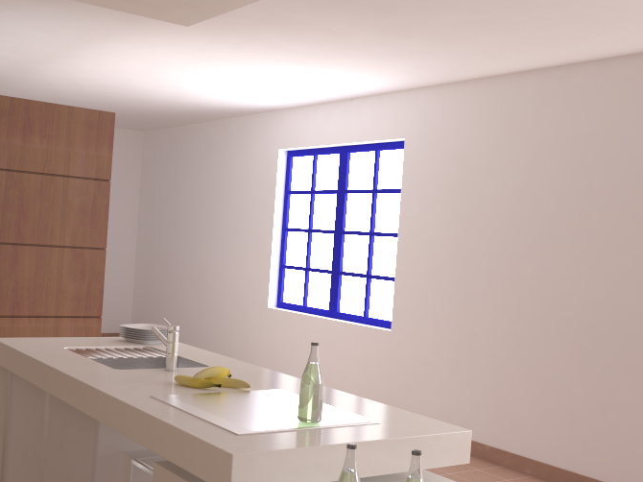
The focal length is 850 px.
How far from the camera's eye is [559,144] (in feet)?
16.9

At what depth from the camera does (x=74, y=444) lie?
3025mm

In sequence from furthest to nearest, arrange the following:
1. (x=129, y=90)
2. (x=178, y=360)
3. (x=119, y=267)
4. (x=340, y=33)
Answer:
1. (x=119, y=267)
2. (x=129, y=90)
3. (x=340, y=33)
4. (x=178, y=360)

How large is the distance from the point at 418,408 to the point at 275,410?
359cm

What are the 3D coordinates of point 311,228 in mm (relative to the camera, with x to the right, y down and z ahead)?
(-88, -112, 7409)

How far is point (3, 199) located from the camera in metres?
4.64

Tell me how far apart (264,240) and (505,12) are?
409cm

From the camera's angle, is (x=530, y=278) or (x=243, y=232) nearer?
(x=530, y=278)

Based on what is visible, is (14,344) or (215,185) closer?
(14,344)

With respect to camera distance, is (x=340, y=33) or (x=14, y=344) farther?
(x=340, y=33)

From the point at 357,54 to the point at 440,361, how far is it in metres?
2.16

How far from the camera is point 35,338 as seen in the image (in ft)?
12.7

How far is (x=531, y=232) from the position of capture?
208 inches

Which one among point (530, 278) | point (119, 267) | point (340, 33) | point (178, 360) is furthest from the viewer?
point (119, 267)

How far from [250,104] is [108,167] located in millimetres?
2704

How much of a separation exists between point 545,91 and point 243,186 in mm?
3626

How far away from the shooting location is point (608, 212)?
15.9 ft

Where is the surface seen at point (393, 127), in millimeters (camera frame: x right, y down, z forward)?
(545, -855, 6420)

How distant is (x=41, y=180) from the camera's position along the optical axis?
15.6 feet

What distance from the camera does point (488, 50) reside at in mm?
4921

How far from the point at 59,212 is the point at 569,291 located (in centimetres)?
300

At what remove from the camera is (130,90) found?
7232 mm

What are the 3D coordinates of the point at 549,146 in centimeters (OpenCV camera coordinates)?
(139, -58, 522)
